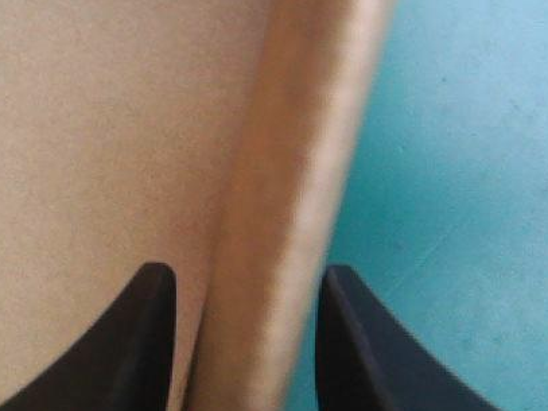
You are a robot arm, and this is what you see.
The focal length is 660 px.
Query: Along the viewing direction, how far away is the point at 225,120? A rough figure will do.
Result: About 6 inches from the camera.
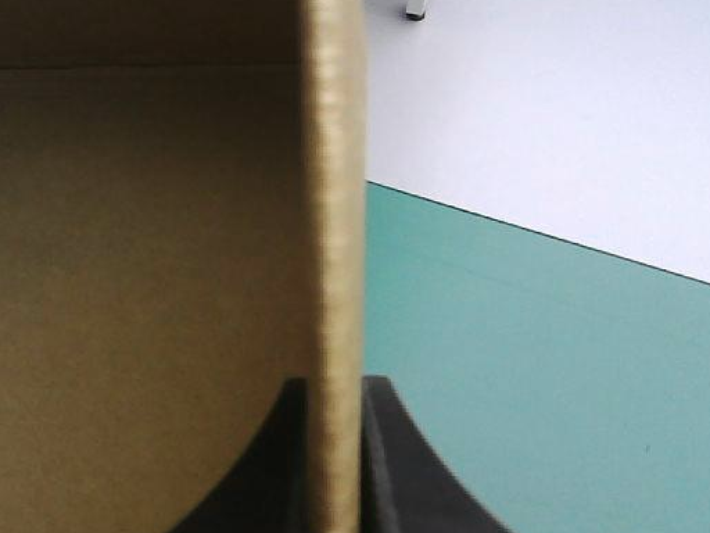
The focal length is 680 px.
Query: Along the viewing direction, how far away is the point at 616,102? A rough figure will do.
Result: About 25 inches from the camera.
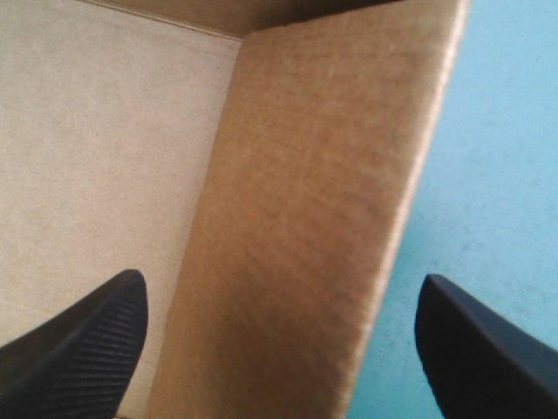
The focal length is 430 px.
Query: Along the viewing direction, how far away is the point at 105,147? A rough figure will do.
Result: About 8 inches from the camera.
